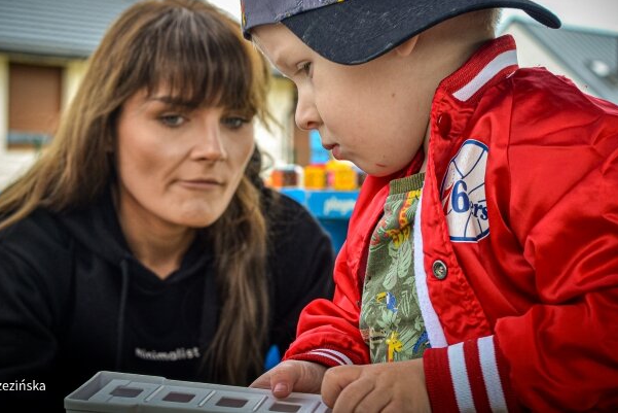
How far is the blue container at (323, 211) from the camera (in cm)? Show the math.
Edges: (281, 191), (358, 191)
Physical size ≈ 23.3 cm
Size in pixels = 358 - 281 = 77 px
Focal length ≈ 810 px
Depth = focal length × physical size / size in pixels = 810 × 23.3 / 77 = 245.1 cm
